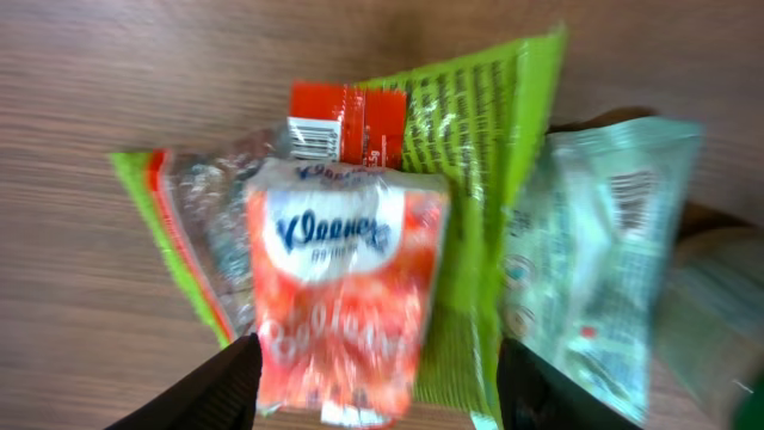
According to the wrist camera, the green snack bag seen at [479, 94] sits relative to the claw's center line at 5.7cm up.
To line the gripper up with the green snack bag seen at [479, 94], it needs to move 2.7cm to the right.
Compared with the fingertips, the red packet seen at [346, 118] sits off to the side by 0.9cm to the left.
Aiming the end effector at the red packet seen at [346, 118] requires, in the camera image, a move up.
